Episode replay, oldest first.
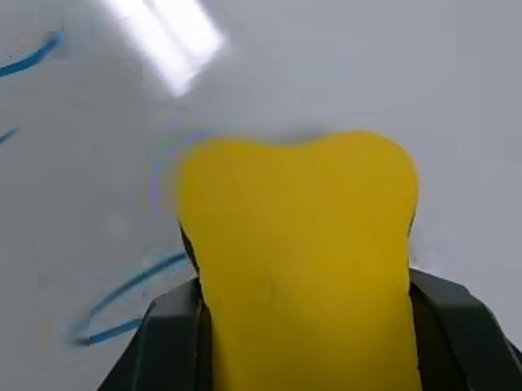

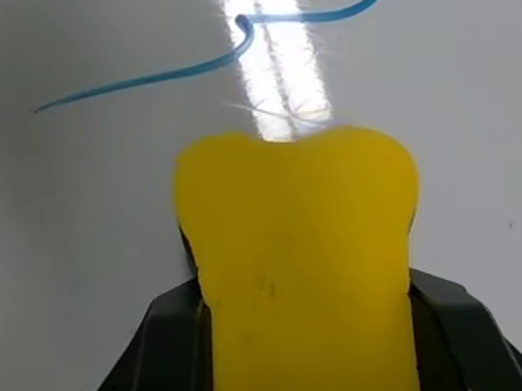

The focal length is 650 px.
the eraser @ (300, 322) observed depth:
81 mm
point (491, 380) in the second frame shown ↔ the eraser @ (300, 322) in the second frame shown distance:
24 mm
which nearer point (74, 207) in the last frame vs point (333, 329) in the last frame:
point (333, 329) in the last frame
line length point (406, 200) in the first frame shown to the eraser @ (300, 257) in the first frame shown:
19 mm
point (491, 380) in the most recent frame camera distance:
67 mm
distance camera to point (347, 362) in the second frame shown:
79 mm
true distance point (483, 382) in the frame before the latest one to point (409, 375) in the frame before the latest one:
14 mm
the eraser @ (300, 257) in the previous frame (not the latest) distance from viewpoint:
88 mm
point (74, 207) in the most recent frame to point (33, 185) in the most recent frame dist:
8 mm
